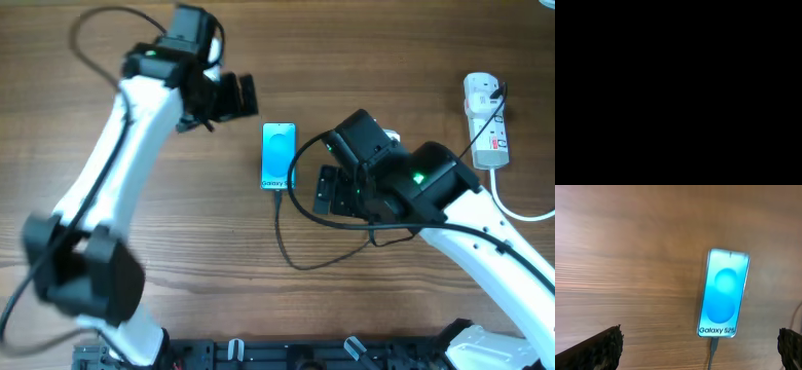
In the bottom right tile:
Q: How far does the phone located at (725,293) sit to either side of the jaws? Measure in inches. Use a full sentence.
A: The lateral move that lines the hand up with the phone located at (725,293) is 1.4 inches right.
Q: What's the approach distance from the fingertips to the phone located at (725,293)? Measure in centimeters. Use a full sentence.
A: Along where the gripper points, the separation between its tips and the phone located at (725,293) is 16.7 centimeters.
